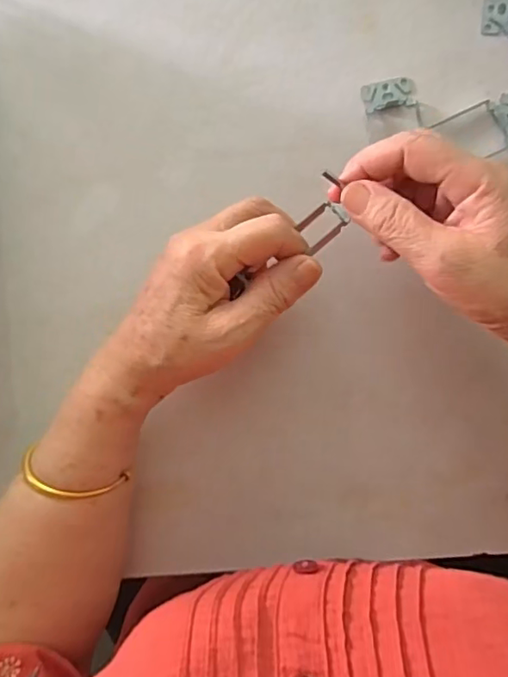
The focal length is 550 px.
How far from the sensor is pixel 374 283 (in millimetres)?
365

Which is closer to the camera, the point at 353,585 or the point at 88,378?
the point at 353,585

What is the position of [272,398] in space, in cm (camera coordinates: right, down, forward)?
(1.2, 4.0, 38.6)

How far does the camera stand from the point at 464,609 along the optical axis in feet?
0.831

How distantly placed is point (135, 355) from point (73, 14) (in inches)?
10.97

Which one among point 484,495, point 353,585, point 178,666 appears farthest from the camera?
point 484,495

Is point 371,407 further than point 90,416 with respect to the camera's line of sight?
Yes

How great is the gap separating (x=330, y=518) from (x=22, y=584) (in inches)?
7.47

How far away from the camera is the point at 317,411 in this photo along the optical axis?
1.249ft

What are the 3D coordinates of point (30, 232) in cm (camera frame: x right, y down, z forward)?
(-16.5, -7.9, 39.5)

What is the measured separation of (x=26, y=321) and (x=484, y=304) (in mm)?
304

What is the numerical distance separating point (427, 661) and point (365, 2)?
1.270ft

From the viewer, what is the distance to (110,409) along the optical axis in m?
0.314

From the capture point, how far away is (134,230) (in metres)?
0.389

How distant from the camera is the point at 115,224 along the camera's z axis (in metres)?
0.390

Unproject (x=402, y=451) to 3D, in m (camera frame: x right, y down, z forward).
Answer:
(0.096, 0.072, 0.370)

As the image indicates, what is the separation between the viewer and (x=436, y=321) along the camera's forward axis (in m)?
0.357

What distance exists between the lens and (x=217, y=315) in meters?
0.293

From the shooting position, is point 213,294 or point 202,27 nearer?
point 213,294

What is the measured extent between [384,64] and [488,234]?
17.4 cm

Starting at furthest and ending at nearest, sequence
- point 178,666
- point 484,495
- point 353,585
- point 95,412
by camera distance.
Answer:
1. point 484,495
2. point 95,412
3. point 353,585
4. point 178,666

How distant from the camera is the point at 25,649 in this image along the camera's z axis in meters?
0.327

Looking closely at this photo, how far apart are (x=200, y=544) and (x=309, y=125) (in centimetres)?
29.6
